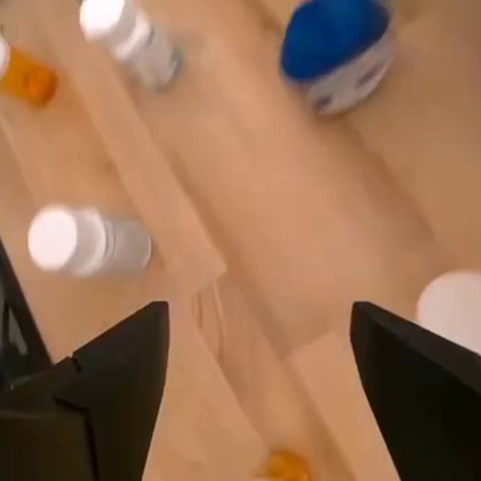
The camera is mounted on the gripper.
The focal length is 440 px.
Lining my fingers up with the blue bottle takes a sideways move of 5.2 centimeters to the right.
The gap from the gripper tips to the white cap is around 16.2 centimeters.
The gripper's remaining advance to be level with the blue bottle is 17.1 centimeters.
Measured in the wrist cam image, the blue bottle's vertical distance from the end effector's aim line is 7.3 centimeters up.
